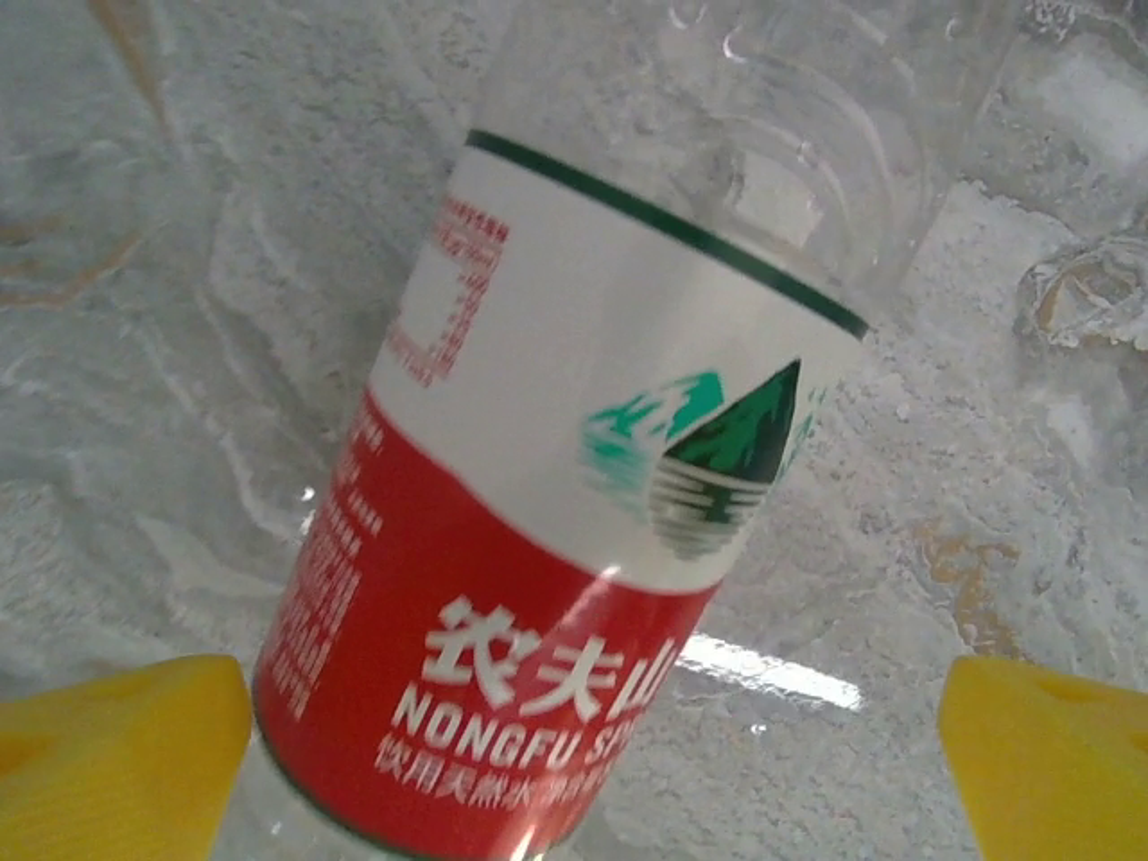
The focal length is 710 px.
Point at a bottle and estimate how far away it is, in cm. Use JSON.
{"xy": [700, 187], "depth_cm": 13.3}
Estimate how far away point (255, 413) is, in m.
0.140
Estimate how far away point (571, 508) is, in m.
0.082
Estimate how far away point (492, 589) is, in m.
0.085
